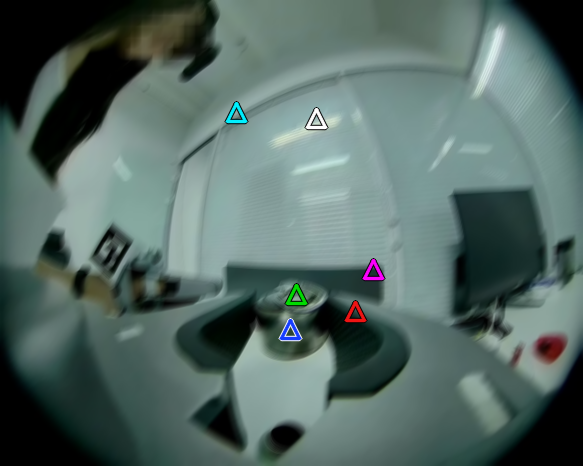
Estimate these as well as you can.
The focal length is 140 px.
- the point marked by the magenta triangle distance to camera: 441 millimetres
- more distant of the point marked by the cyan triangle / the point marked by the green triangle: the point marked by the cyan triangle
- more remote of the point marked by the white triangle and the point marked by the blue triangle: the point marked by the white triangle
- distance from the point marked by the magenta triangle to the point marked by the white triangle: 905 millimetres
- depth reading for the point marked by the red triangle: 72 millimetres
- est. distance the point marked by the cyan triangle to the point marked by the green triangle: 1711 millimetres
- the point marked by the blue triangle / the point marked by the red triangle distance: 47 millimetres
